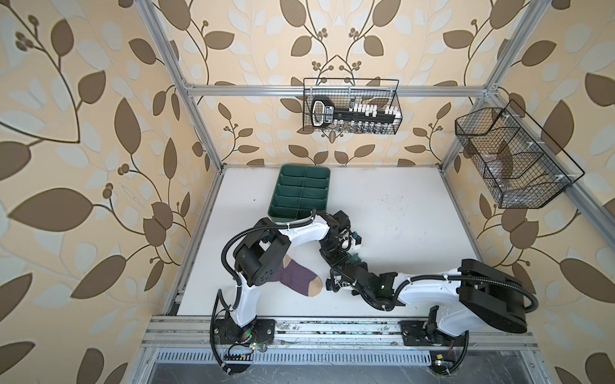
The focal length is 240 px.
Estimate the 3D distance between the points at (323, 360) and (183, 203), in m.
0.771
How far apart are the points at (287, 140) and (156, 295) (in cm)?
80.1
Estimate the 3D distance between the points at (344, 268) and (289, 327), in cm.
26.1
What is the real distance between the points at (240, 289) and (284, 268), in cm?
33.2
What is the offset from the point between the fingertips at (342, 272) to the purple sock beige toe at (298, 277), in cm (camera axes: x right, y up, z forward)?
-16.1, -1.8, 0.3
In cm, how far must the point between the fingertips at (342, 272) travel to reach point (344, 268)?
2.8
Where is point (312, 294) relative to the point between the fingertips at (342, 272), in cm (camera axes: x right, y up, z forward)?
-11.0, -6.6, -3.0
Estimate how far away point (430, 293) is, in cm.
51.5
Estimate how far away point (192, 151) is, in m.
1.035
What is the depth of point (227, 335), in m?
0.689
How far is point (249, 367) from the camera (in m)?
0.695
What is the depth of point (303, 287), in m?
0.841
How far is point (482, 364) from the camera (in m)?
0.699
